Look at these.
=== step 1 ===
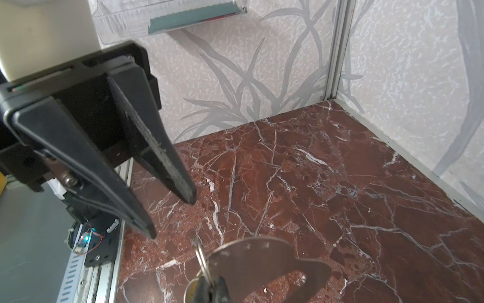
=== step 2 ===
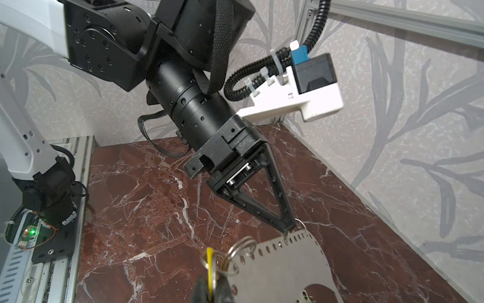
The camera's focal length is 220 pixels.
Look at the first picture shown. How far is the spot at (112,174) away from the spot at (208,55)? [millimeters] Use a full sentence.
The distance separating the spot at (112,174) and the spot at (208,55) is roughly 644 mm.
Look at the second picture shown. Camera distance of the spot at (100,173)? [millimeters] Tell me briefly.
The depth of the spot at (100,173) is 560 mm.
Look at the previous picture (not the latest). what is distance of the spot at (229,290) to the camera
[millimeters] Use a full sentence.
Relative to the camera, the spot at (229,290) sits at a depth of 313 mm.
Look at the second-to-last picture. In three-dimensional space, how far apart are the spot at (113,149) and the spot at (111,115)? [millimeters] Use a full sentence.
The straight-line distance between the spot at (113,149) and the spot at (111,115) is 23 mm.
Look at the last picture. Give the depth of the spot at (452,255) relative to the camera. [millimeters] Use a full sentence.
From the look of it, the spot at (452,255) is 535 mm from the camera.
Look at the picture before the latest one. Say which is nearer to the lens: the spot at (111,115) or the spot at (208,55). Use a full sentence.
Looking at the spot at (111,115) and the spot at (208,55), what sits nearer the lens is the spot at (111,115).
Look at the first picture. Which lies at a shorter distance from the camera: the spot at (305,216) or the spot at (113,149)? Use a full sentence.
Checking the spot at (305,216) against the spot at (113,149), the one with less depth is the spot at (113,149).
